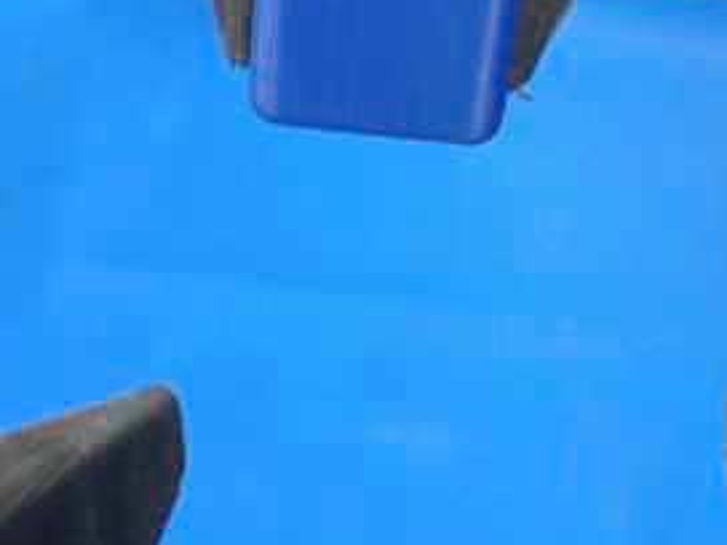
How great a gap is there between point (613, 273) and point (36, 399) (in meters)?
0.208

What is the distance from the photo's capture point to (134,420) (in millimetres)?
143

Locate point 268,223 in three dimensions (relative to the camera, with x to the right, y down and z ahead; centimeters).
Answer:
(-3.3, -1.7, 61.2)

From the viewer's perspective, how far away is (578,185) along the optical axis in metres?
0.652

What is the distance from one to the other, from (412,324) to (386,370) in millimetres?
25

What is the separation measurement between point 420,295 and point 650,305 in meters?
0.081

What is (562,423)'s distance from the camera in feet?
1.794

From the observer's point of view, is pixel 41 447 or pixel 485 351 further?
pixel 485 351

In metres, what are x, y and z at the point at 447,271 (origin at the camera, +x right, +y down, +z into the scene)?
(0.029, 0.000, 0.603)

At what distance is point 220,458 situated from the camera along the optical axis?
1.700ft

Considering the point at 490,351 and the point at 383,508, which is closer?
the point at 383,508

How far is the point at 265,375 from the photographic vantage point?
0.549 m

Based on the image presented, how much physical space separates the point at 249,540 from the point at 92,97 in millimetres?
230

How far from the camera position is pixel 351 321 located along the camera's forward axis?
575 mm

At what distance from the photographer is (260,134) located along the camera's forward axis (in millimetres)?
654

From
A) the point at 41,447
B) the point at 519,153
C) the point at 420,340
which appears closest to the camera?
the point at 41,447

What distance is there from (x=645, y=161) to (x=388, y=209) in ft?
0.365

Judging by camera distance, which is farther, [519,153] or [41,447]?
[519,153]

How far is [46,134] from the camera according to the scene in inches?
25.13

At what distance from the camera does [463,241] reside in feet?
2.023

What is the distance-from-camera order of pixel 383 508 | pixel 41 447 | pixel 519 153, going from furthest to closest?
pixel 519 153 > pixel 383 508 > pixel 41 447

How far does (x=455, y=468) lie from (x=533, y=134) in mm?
193

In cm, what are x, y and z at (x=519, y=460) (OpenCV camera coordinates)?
(4.8, 5.8, 53.1)
